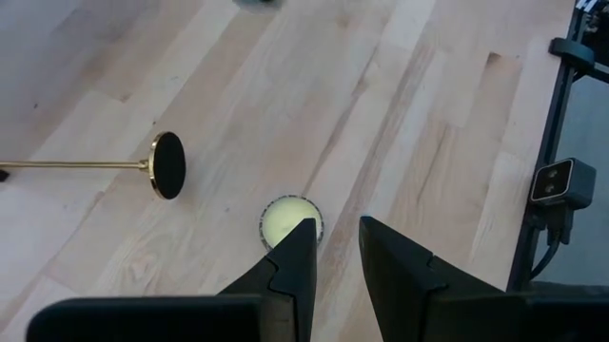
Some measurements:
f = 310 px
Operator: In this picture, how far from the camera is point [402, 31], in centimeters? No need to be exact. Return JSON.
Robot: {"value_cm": 42}
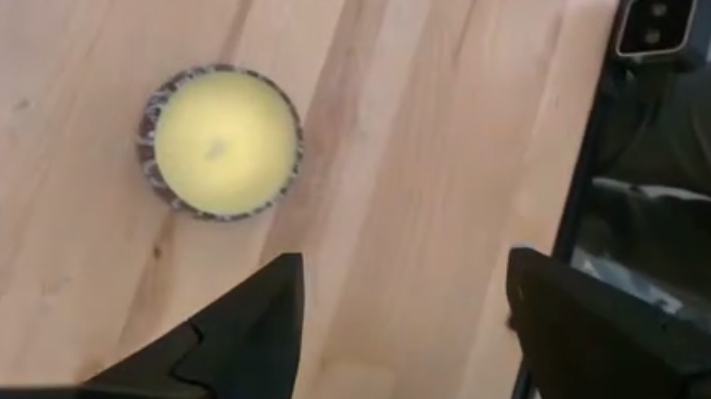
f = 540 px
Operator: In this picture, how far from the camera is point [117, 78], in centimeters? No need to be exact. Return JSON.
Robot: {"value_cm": 21}
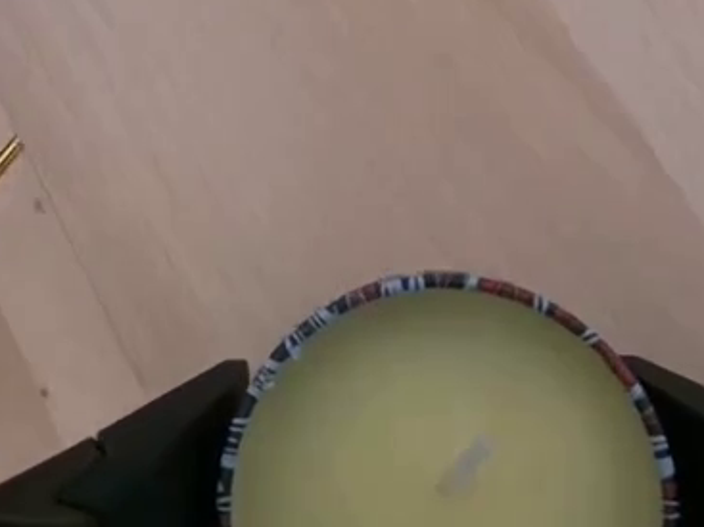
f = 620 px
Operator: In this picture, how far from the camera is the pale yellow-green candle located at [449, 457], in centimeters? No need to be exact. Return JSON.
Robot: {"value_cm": 10}
